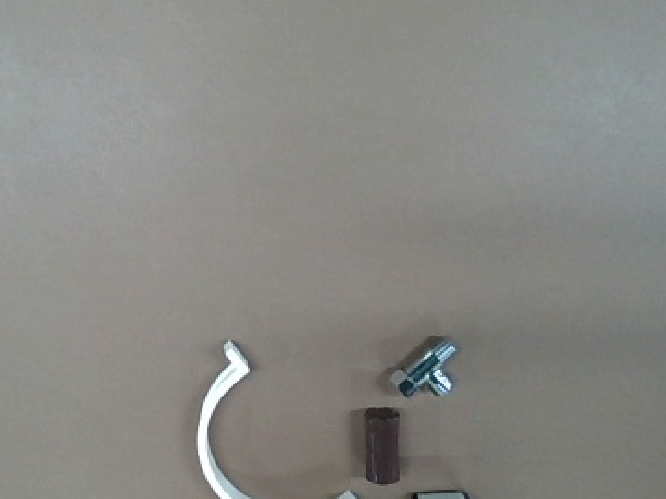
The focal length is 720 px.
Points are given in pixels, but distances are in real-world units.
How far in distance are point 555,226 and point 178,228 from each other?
31.5cm

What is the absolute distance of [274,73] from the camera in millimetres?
586

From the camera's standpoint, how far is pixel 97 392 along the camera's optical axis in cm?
59.9

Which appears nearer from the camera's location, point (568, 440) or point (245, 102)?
point (245, 102)

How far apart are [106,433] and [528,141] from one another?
0.435 metres

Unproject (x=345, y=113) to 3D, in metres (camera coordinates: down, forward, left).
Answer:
(-0.109, 0.596, -0.008)

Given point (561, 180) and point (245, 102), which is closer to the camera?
point (245, 102)

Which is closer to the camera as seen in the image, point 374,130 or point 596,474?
point 374,130

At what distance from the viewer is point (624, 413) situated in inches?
25.79

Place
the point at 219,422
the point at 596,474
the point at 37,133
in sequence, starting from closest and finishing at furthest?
the point at 37,133
the point at 219,422
the point at 596,474

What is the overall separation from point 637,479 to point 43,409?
535 millimetres

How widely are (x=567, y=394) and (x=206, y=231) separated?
0.345 metres

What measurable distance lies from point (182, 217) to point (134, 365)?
0.135 meters

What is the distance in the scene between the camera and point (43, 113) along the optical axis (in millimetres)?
567

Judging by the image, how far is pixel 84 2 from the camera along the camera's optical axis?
0.562 m

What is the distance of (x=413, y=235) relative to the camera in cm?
61.4

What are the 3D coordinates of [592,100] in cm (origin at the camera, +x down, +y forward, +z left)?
(-11.9, 61.8, -20.7)

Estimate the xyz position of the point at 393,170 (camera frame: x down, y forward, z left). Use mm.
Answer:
(-63, 606, -47)

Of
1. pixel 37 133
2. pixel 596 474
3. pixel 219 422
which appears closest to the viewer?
pixel 37 133

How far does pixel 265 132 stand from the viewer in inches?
23.24

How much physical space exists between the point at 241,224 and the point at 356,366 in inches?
6.21

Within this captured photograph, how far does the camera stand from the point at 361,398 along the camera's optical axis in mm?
626

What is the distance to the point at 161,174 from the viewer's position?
0.584 metres
